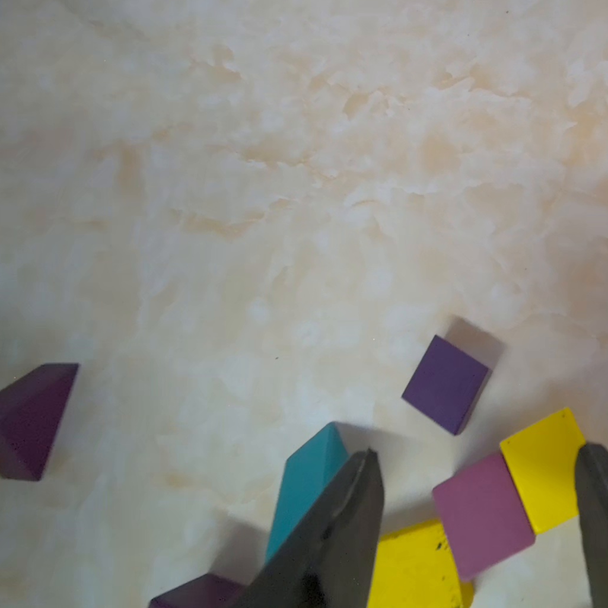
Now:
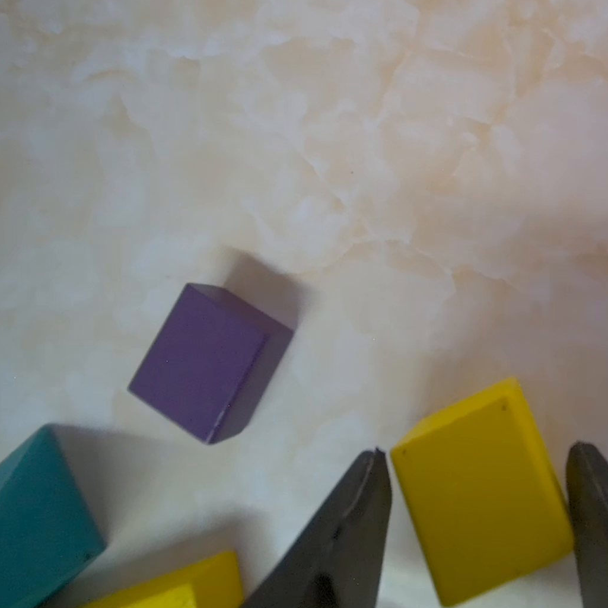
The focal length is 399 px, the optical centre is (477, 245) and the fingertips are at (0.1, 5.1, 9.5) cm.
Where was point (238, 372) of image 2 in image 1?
[471, 390]
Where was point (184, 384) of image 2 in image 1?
[437, 396]
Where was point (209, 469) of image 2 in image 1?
[439, 456]
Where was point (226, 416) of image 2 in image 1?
[462, 419]
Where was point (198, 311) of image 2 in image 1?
[443, 352]
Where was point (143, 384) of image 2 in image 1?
[411, 395]
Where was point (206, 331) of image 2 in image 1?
[450, 364]
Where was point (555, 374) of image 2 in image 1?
out of view
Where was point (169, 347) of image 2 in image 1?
[426, 373]
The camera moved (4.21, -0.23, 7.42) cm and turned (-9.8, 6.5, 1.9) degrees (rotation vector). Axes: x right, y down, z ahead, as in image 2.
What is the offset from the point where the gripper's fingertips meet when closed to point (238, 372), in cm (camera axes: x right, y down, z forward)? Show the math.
Same point in image 1: (471, 390)
Lens distortion: small
Corrected for the turn = (471, 390) rotated by (9.8, -6.5, -1.9) degrees = (430, 318)
Parallax in x = 430 − 238 = 192 px
Pixels from centre = 430 − 477 = -47 px
Depth = (focal length × move right − pixels from centre × move ahead) / parallax = (399 × 4.21 − (-47) × 7.42) / 192 = (1679.79 − (-348.74)) / 192 = 2028.53 / 192 = 10.6 cm
Right of the camera ≈ -6.3 cm
Down from the camera ≈ 3.2 cm
Offset = (right, down, depth) − fingertips = (-6.3, 3.2, 10.6) − (0.1, 5.1, 9.5) = (-6.4, -1.9, 1.1) cm
Between the fingers? no
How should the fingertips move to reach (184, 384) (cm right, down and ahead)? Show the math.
Same point in image 1: (437, 396)
Lens distortion: small
Corrected for the turn = (437, 396) rotated by (9.8, -6.5, -1.9) degrees = (397, 326)
Parallax in x = 397 − 184 = 213 px
Pixels from centre = 397 − 477 = -80 px
Depth = (focal length × move right − pixels from centre × move ahead) / parallax = (399 × 4.21 − (-80) × 7.42) / 213 = (1679.79 − (-593.6)) / 213 = 2273.39 / 213 = 10.7 cm
Right of the camera ≈ -7.9 cm
Down from the camera ≈ 3.5 cm
Offset = (right, down, depth) − fingertips = (-7.9, 3.5, 10.7) − (0.1, 5.1, 9.5) = (-8.0, -1.6, 1.2) cm
Between the fingers? no
